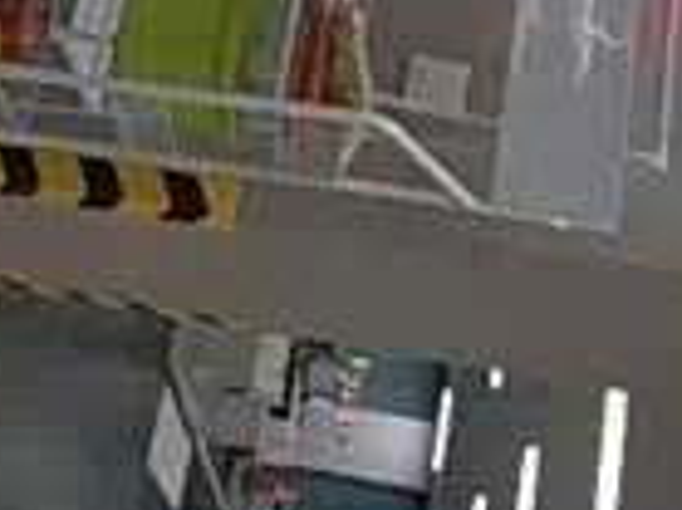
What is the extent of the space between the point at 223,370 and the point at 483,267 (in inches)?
204.05

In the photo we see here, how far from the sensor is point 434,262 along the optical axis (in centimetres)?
234.4

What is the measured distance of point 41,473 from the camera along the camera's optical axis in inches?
159.72

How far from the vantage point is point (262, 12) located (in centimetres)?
179.2

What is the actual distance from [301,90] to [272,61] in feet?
0.547

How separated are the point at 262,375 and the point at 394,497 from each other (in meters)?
4.501

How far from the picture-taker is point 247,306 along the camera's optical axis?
2796 millimetres

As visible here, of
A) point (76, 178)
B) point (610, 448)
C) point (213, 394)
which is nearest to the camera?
point (76, 178)

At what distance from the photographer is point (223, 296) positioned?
9.016 feet

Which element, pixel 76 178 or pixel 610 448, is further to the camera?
pixel 610 448

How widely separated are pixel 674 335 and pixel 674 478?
3185mm

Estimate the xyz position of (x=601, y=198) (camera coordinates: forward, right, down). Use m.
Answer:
(1.835, 0.400, -0.088)

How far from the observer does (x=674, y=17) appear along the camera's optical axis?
235.0 centimetres

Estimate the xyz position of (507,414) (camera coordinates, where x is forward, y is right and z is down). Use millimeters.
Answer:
(9187, 1309, 1323)

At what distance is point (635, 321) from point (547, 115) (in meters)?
0.797

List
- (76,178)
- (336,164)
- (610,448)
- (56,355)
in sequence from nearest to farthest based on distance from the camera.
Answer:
(336,164) < (76,178) < (56,355) < (610,448)

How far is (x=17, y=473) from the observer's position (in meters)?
3.753

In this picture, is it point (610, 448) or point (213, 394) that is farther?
point (213, 394)

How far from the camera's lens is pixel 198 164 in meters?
1.854

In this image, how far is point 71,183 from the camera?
7.568 feet

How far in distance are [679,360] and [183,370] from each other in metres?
4.632

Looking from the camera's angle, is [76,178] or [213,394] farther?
[213,394]

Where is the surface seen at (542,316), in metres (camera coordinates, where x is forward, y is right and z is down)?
(2.554, 0.435, 0.142)
